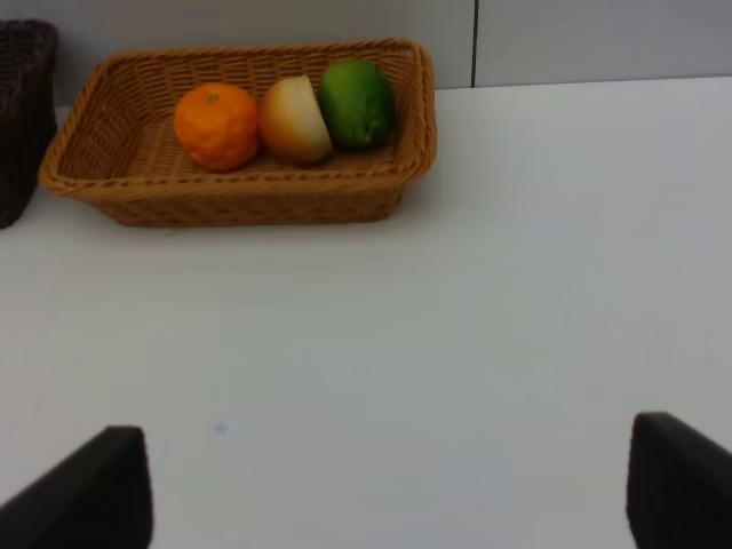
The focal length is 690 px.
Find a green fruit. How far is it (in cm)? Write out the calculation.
Position in the image: (355, 92)
Edges: (348, 59), (366, 149)
Size in the image = sqrt((366 - 348)**2 + (149 - 59)**2) = 92 px
Actual size ~ 7.1 cm
Depth = focal length * actual size / size in the image = 690 * 7.1 / 92 = 53.2 cm
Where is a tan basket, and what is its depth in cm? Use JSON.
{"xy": [116, 157], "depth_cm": 55.7}
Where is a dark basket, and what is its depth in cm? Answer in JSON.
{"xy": [29, 42], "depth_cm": 56.5}
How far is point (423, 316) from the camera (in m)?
0.45
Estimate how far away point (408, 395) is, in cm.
40.7
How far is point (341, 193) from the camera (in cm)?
46.1
